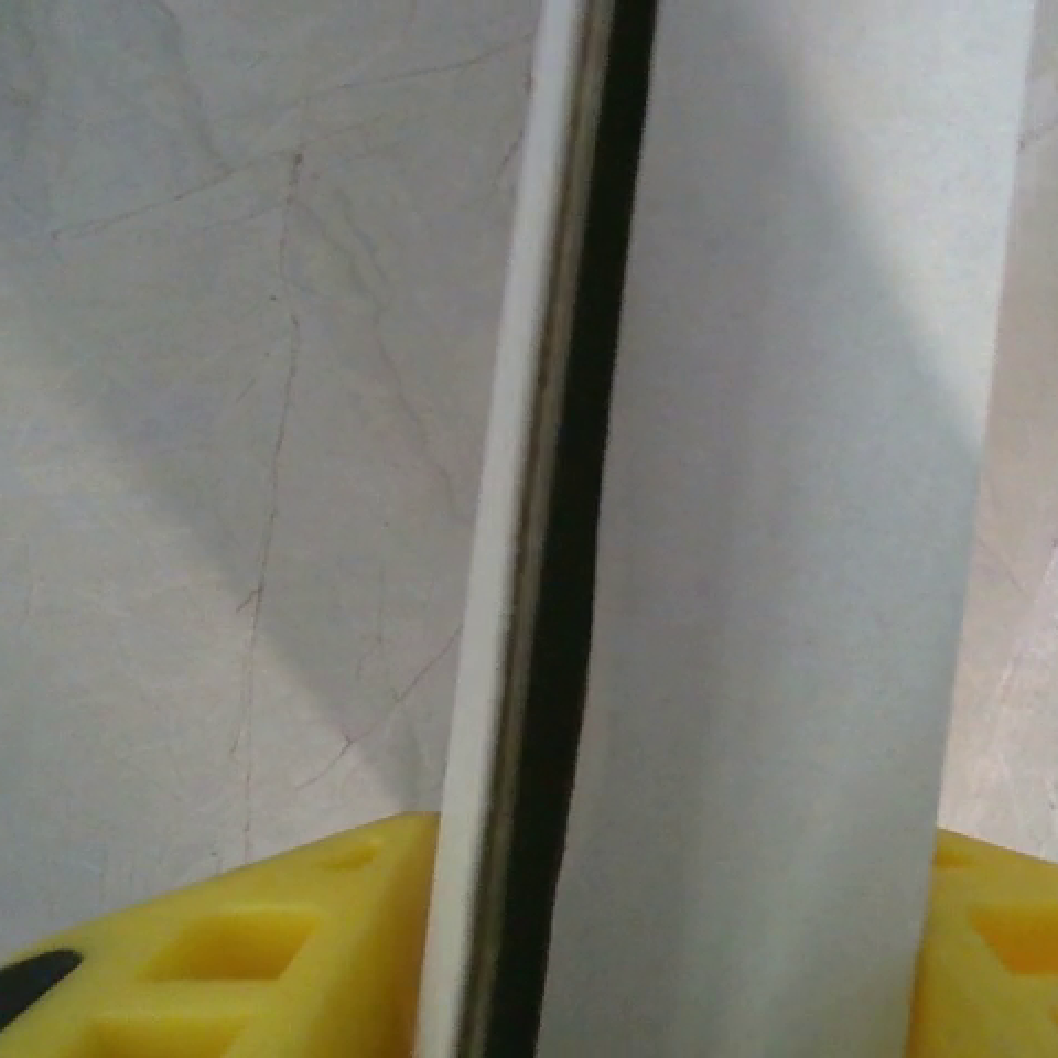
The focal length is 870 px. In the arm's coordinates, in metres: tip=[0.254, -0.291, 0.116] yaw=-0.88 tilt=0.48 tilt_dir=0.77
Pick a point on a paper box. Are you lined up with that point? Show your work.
Paper box: at (801, 552)
Spot straight below the gripper: (640, 859)
Error right in the picture: about 0.012 m
Error up in the picture: about 0.033 m
Picture right, in the arm's axes = (cos(yaw), sin(yaw)) = (cos(-0.88), sin(-0.88)) = (0.637, -0.771)
Picture up, in the arm's axes = (-sin(yaw), cos(yaw)) = (0.771, 0.637)
Move = error right * picture right + error up * picture up = 0.012 * (0.637, -0.771) + 0.033 * (0.771, 0.637) = (0.033, 0.012) m
Goal = tip + move = (0.254, -0.291) + (0.033, 0.012) = (0.287, -0.279) m
Distance to move = sqrt(0.033^2 + 0.012^2) = 0.035 m
Lined up (within 0.02 m)? 0.035 >= 0.02, so no
